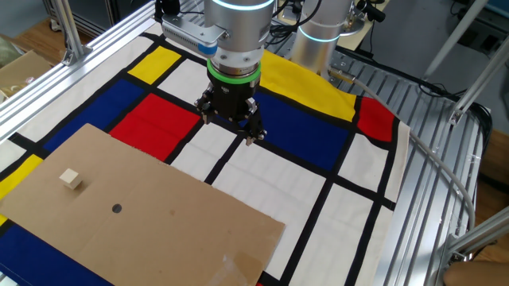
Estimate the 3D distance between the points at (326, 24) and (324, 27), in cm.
1.1
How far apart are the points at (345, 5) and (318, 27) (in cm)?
8.9
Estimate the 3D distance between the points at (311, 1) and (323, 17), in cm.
5.3
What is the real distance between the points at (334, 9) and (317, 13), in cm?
4.5
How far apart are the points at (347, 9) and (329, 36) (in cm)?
8.2
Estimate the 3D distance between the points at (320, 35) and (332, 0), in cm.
10.6
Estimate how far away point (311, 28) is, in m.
0.999
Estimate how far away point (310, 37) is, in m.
1.019
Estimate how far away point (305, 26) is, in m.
1.013
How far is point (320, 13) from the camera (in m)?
0.954
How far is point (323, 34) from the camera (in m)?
0.999
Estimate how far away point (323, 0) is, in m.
0.930
